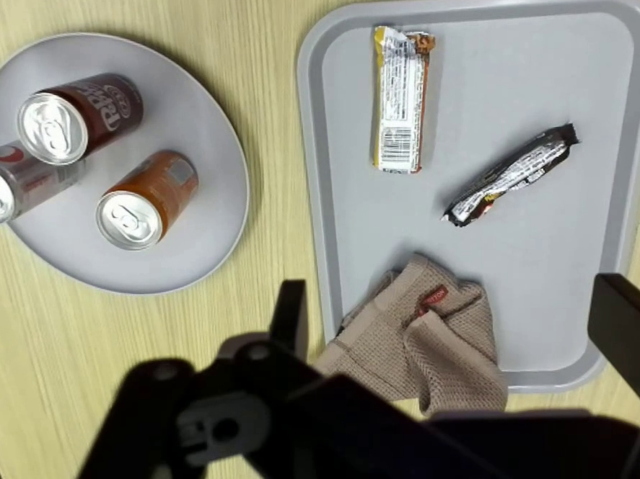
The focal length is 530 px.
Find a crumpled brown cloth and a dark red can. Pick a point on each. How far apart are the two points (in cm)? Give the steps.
Crumpled brown cloth: at (418, 337), depth ≈ 54.2 cm
Dark red can: at (114, 107), depth ≈ 43.5 cm
Gap in the image plane ≈ 33.8 cm
Depth gap = 54.2 - 43.5 = 10.7 cm
Distance = sqrt(gap in the image plane^2 + depth gap^2) = sqrt(33.8^2 + 10.7^2) = 35.5 cm
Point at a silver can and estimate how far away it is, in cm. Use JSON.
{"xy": [31, 176], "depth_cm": 43.8}
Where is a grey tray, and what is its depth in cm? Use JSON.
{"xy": [548, 287], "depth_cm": 54.8}
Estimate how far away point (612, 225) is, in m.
0.509
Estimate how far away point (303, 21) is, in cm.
45.2
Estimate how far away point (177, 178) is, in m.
0.469
